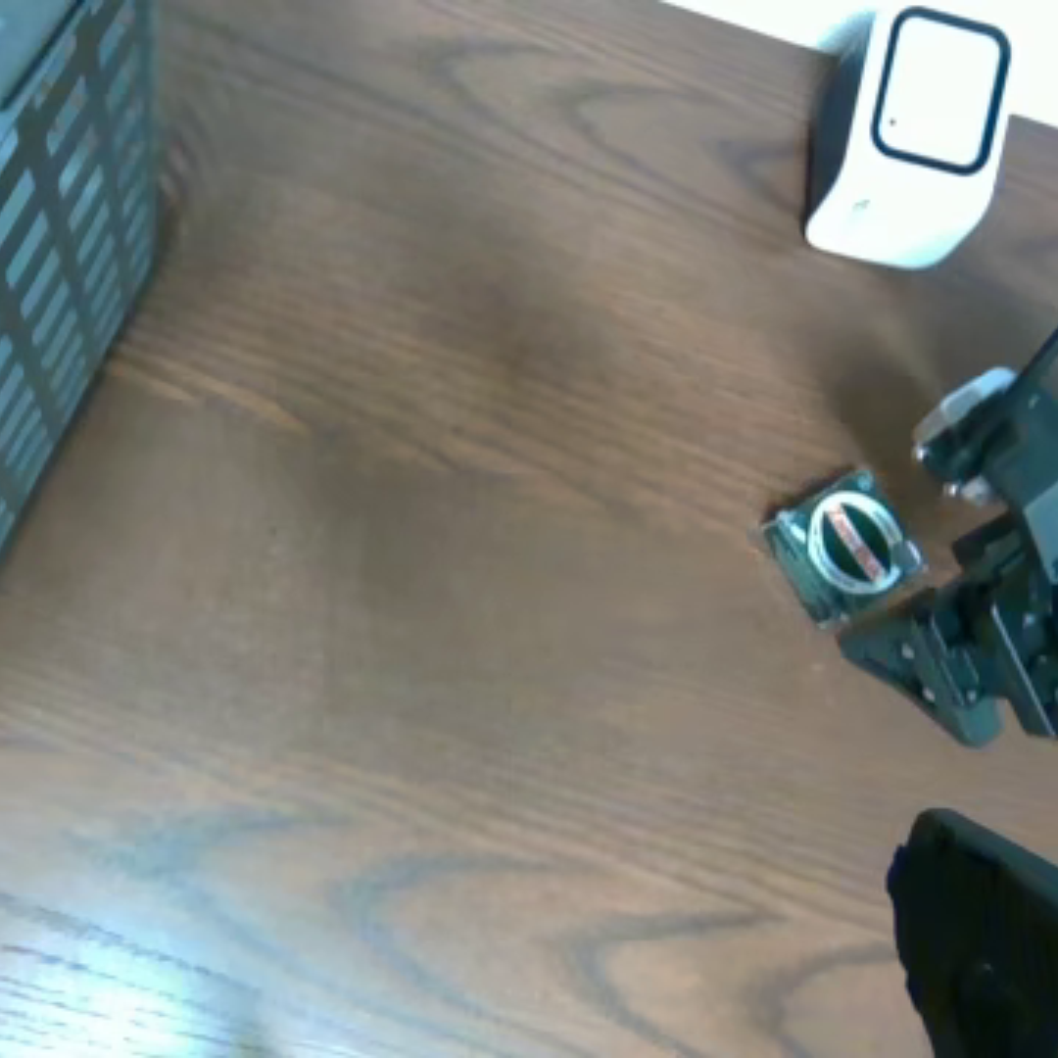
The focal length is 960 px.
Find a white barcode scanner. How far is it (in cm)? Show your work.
Pixel: (918, 101)
Endpoints: (815, 116), (996, 155)
Size in pixels = √((996 - 815)² + (155 - 116)²) = 185 px
Physical size ≈ 10.5 cm
Depth = focal length × physical size / size in pixels = 960 × 10.5 / 185 = 54.5 cm
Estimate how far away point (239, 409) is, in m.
0.507
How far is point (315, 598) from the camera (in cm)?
48.7
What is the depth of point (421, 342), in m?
0.532
